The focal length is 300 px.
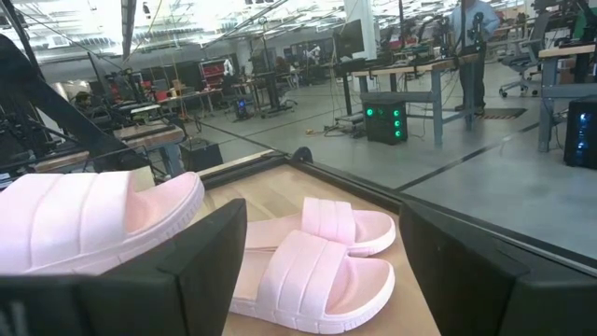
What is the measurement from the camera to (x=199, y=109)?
195.36 inches

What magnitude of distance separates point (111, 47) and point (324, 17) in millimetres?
3253

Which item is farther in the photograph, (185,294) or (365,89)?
(365,89)

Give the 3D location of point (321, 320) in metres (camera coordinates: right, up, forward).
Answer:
(0.022, -0.146, 0.287)

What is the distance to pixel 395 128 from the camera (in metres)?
3.578

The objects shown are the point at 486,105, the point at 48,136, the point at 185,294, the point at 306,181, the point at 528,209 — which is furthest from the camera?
the point at 486,105

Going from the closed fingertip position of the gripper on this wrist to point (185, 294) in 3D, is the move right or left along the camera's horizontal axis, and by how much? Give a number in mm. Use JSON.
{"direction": "left", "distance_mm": 33}

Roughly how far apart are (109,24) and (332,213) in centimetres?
523.7

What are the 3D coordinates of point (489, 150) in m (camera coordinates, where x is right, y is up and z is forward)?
(1.881, 0.156, 2.958)

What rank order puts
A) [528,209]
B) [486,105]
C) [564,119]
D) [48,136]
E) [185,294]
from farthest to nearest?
[486,105] → [564,119] → [48,136] → [528,209] → [185,294]

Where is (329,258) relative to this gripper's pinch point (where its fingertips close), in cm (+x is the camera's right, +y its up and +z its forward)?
(2.3, -8.0, 21.6)

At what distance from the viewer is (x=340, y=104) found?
4.998m

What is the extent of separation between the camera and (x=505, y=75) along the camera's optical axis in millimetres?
4594

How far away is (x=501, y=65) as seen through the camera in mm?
4685

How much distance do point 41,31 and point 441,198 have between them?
17.452ft

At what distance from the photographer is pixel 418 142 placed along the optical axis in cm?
359.1

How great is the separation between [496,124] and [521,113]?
513mm

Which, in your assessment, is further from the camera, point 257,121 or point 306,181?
point 257,121

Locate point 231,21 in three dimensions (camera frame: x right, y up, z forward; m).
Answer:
(-1.062, 2.312, 4.819)

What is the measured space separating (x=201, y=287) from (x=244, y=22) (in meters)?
5.401

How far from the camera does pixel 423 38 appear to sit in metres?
3.555

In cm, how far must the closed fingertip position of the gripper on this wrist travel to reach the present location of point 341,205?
32.7

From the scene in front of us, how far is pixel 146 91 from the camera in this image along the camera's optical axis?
4.647m

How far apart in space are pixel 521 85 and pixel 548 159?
251.2 cm

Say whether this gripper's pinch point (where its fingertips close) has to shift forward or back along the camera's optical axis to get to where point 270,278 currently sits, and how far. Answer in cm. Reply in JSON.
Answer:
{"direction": "forward", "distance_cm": 19.7}

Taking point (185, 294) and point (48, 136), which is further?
point (48, 136)

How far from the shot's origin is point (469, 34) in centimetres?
347.5
